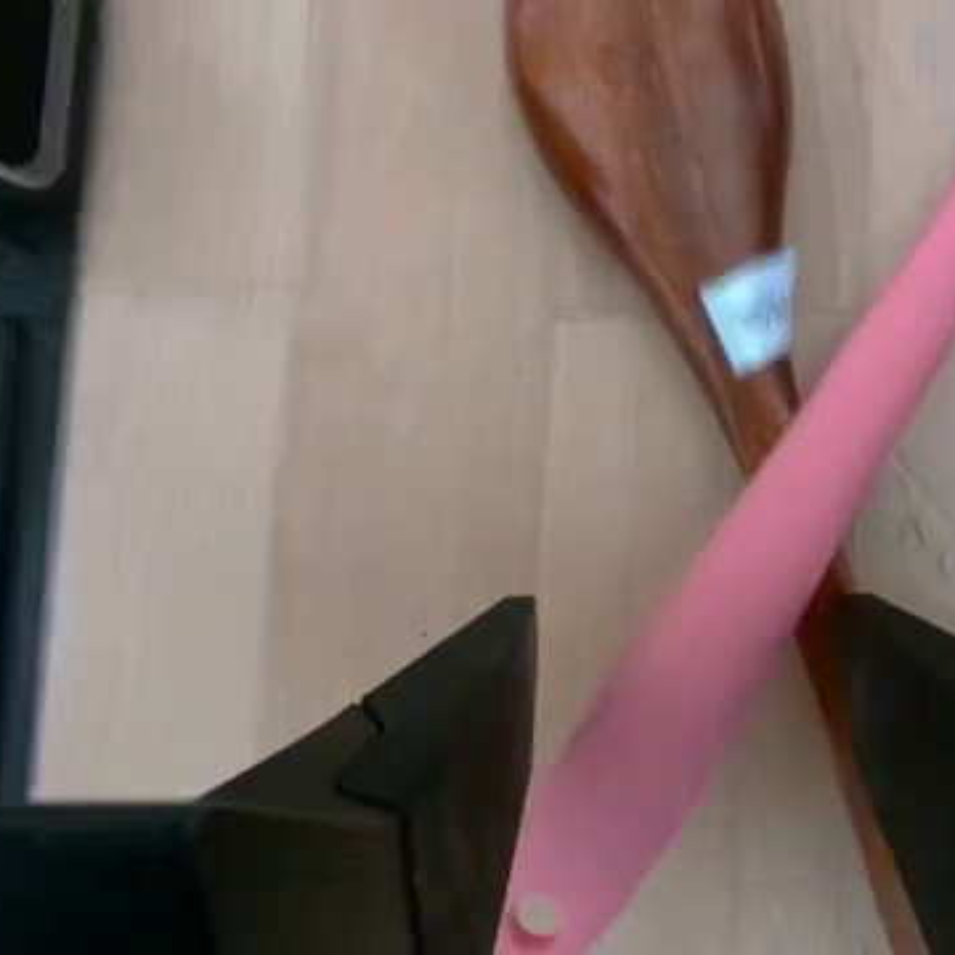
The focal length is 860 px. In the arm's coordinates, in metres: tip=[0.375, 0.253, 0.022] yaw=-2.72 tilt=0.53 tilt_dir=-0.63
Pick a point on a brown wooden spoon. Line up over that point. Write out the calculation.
Brown wooden spoon: pixel (664, 133)
Spot straight below the gripper: (685, 631)
Error right in the picture: about -0.003 m
Error up in the picture: about 0.068 m
Picture right, in the arm's axes = (cos(yaw), sin(yaw)) = (cos(-2.72), sin(-2.72)) = (-0.912, -0.409)
Picture up, in the arm's axes = (-sin(yaw), cos(yaw)) = (0.409, -0.912)
Move = error right * picture right + error up * picture up = -0.003 * (-0.912, -0.409) + 0.068 * (0.409, -0.912) = (0.031, -0.061) m
Target = tip + move = (0.375, 0.253) + (0.031, -0.061) = (0.406, 0.192) m
Distance to move = sqrt(0.031^2 + (-0.061)^2) = 0.068 m
Already lined up (within 0.02 m)? 0.068 >= 0.02, so no
